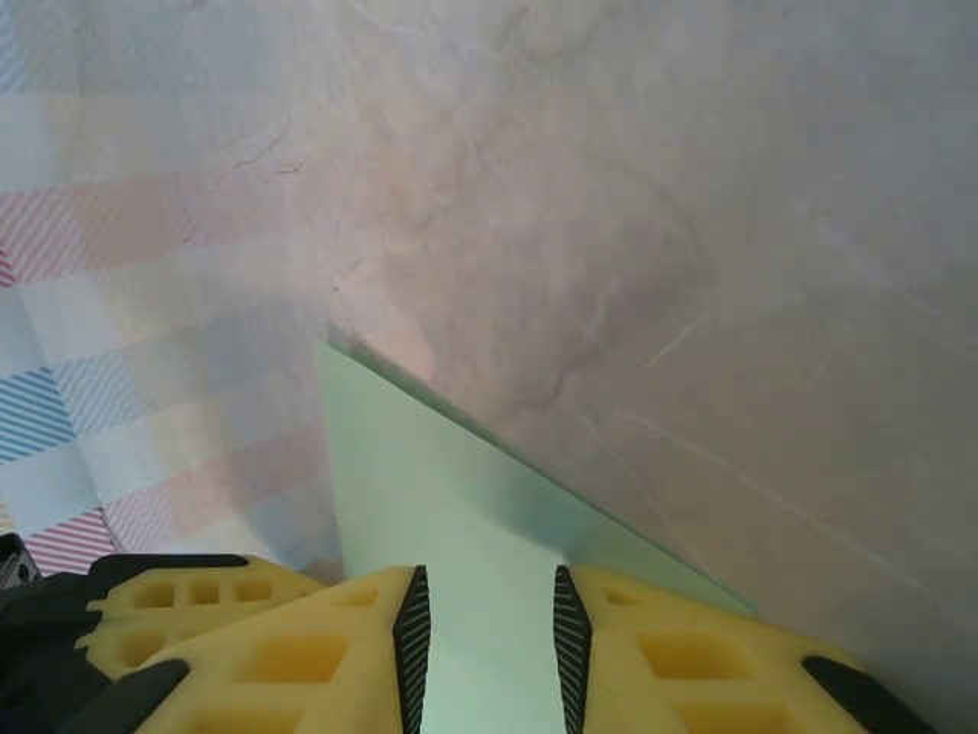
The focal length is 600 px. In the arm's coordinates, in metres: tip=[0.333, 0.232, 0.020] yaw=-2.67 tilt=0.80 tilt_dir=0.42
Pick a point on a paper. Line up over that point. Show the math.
Paper: at (433, 497)
Spot straight below the gripper: (533, 565)
Error right in the image ≈ -0.025 m
Error up in the image ≈ 0.001 m
Image right, in the arm's axes = (cos(yaw), sin(yaw)) = (cos(-2.67), sin(-2.67)) = (-0.891, -0.454)
Image up, in the arm's axes = (-sin(yaw), cos(yaw)) = (0.454, -0.891)
Move = error right · image right + error up · image up = -0.025 · (-0.891, -0.454) + 0.001 · (0.454, -0.891) = (0.023, 0.010) m
Goal = tip + move = (0.333, 0.232) + (0.023, 0.010) = (0.356, 0.242) m
Length of the move = √(0.023² + 0.010²) = 0.025 m
Lined up before moving (within 0.02 m)? 0.025 ≥ 0.02, so no
